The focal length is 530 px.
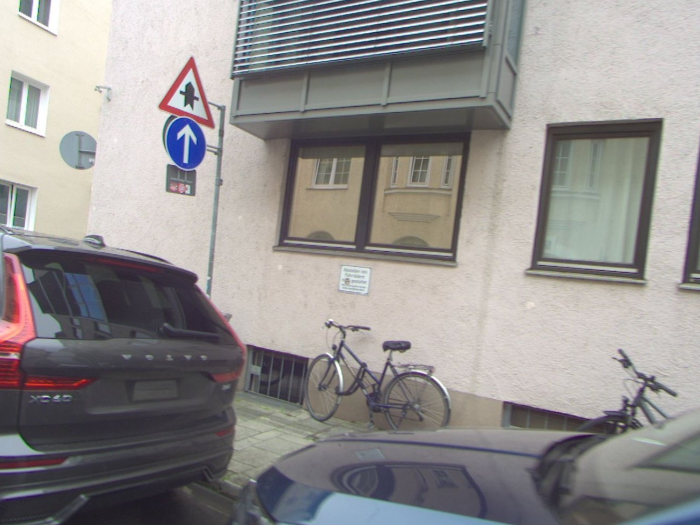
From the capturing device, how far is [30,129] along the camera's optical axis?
48.2 ft

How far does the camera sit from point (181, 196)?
22.3 ft

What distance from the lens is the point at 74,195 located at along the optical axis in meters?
15.9

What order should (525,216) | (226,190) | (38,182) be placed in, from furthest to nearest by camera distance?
(38,182) → (226,190) → (525,216)

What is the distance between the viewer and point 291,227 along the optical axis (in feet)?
21.5

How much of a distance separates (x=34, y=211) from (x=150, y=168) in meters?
9.27

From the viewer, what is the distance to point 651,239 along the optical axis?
179 inches

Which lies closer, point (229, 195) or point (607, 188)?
point (607, 188)

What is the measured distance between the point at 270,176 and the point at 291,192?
0.35 metres

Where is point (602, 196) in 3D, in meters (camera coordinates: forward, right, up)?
(5.12, 2.38, 0.59)

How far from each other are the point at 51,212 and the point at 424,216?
1158 centimetres

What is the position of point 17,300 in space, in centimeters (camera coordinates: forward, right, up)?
(231, -148, -16)

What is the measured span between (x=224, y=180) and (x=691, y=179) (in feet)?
16.7

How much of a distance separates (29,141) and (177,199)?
10041mm

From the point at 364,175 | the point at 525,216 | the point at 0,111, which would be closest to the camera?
the point at 525,216

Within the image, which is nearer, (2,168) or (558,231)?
(558,231)

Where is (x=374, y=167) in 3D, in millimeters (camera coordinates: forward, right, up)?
(5962, 275, 1003)

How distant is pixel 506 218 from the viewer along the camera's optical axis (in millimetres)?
5125

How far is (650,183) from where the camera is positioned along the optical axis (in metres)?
4.66

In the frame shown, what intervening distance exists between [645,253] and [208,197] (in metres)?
4.98

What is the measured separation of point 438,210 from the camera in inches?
711

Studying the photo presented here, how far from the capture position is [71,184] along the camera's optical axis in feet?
51.7

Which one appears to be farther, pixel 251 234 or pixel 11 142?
pixel 11 142
